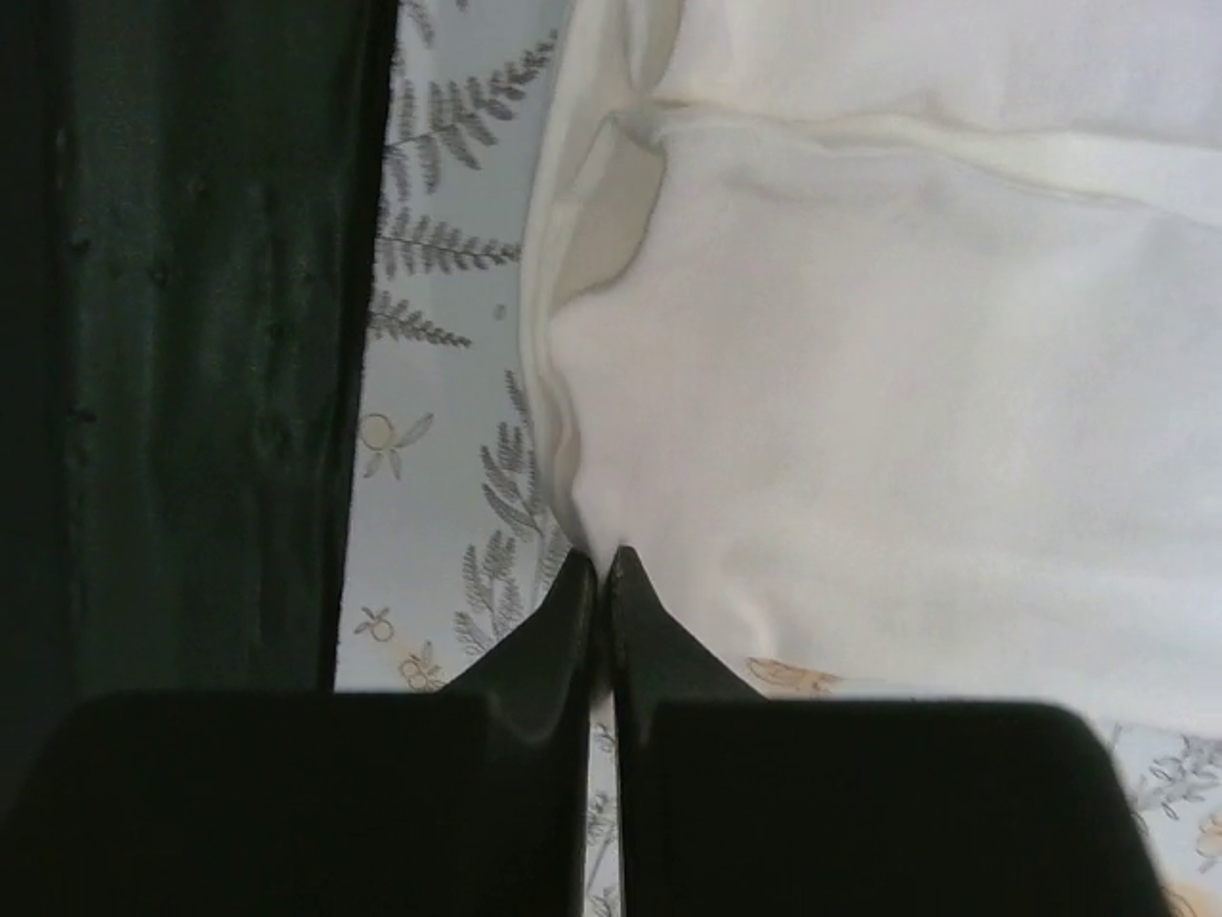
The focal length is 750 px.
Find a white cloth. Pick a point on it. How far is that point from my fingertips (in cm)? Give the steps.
Where the fingertips would meet: at (604, 564), depth ≈ 14.9 cm
White cloth: at (884, 383), depth ≈ 16.7 cm
Forward = object depth - fingertip depth = 16.7 - 14.9 = 1.8 cm
Right of the fingertips ≈ 6.2 cm
Down from the fingertips ≈ -3.8 cm
Total distance = √(forward² + right² + down²) = √(1.8² + 6.2² + (-3.8)²) = 7.5 cm
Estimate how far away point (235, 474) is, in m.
0.179
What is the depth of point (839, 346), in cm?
16.5
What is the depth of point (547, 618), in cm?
10.4
